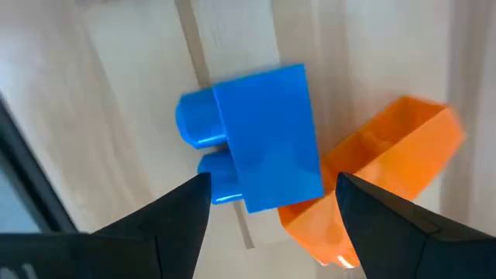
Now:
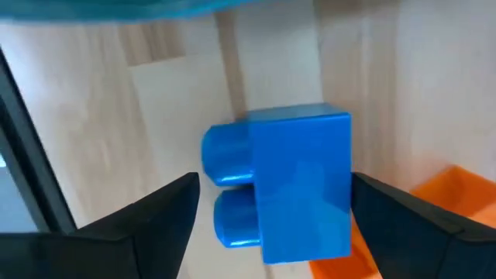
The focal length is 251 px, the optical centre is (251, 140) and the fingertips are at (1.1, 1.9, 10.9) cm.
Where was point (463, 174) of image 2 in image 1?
[414, 101]
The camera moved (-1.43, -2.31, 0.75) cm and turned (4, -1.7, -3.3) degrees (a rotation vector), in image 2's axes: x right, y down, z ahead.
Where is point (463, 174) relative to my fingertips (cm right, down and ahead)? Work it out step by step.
In image 1: (414, 101)
Lens distortion: small
Without the rotation = (414, 101) rotated by (-4, 1.7, 3.3) degrees = (425, 128)
Shift in y = 128 − 174 = -46 px
Pixels from centre = 128 − 140 = -12 px
Depth = (focal length × move down − pixels from centre × move ahead) / shift = (251 × (-2.31) − (-12) × 0.75) / (-46) = (-579.81 − (-9)) / (-46) = -570.81 / (-46) = 12.4 cm
Right of the camera ≈ 10.7 cm
Down from the camera ≈ 1.7 cm
From the fingertips = (right, down, depth) − fingertips = (10.7, 1.7, 12.4) − (1.1, 1.9, 10.9) = (9.6, -0.2, 1.5) cm
Between the fingers? no
